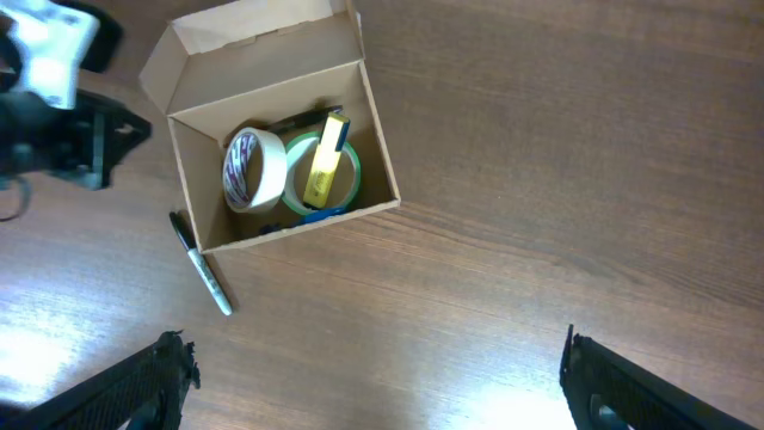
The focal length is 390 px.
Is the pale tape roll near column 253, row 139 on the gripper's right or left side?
Left.
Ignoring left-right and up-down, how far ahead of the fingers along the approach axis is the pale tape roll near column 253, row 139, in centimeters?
Approximately 32.7 centimeters.
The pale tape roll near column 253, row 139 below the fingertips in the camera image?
No.
